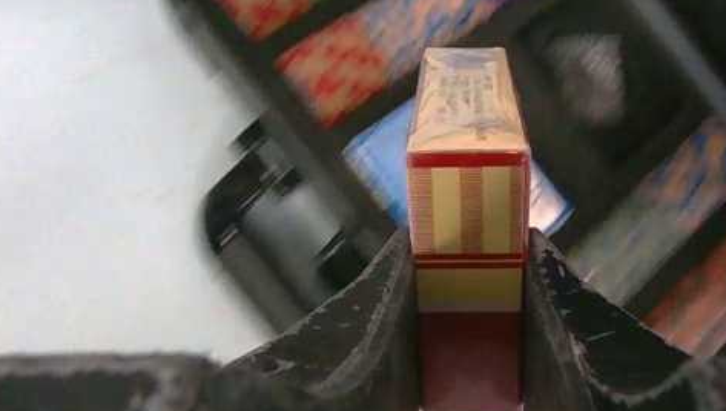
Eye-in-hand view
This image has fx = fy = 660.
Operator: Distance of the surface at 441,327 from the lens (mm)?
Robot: Around 127 millimeters.
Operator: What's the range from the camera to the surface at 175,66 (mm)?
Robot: Around 356 millimeters.
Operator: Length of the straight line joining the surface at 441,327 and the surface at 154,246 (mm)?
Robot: Around 242 millimeters.
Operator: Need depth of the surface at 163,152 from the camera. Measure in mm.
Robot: Around 349 millimeters.
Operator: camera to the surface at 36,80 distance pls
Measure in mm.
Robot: Around 346 millimeters.
